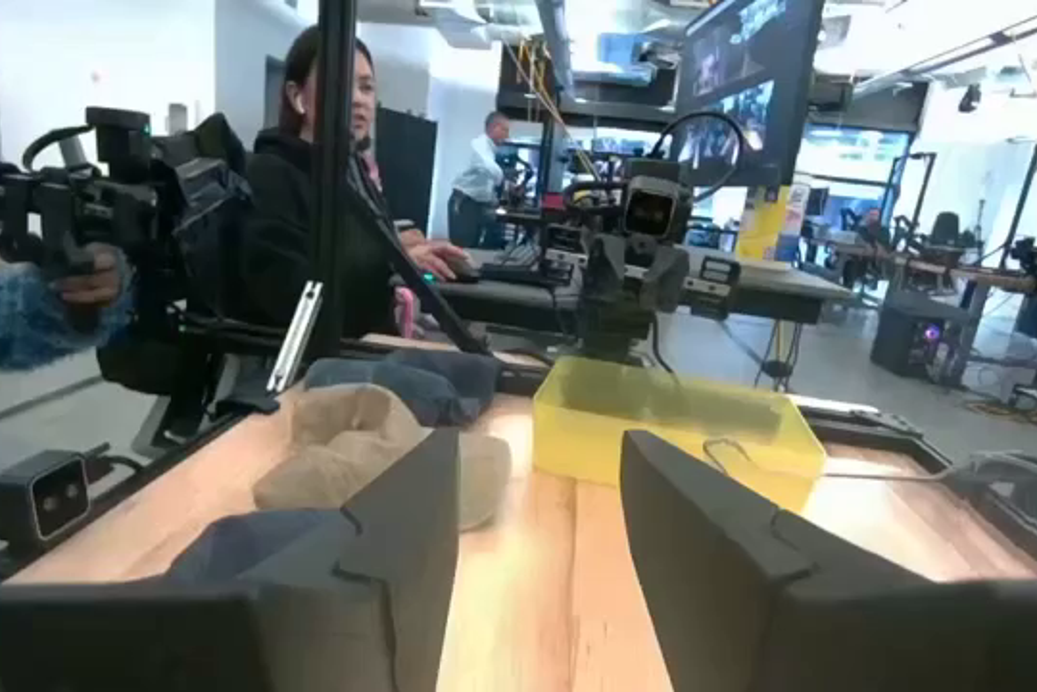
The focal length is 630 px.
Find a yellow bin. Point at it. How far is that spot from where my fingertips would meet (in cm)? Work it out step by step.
Where the fingertips would meet: pixel (553, 455), depth ≈ 10.9 cm
Yellow bin: pixel (709, 416), depth ≈ 66.6 cm
Ahead = object depth - fingertip depth = 66.6 - 10.9 = 55.7 cm
Right of the fingertips ≈ 22.1 cm
Down from the fingertips ≈ 5.3 cm
Total distance = sqrt(ahead^2 + right^2 + down^2) = sqrt(55.7^2 + 22.1^2 + 5.3^2) = 60.2 cm
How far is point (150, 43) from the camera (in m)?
4.158
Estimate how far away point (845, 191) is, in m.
4.818
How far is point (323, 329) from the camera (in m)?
0.799
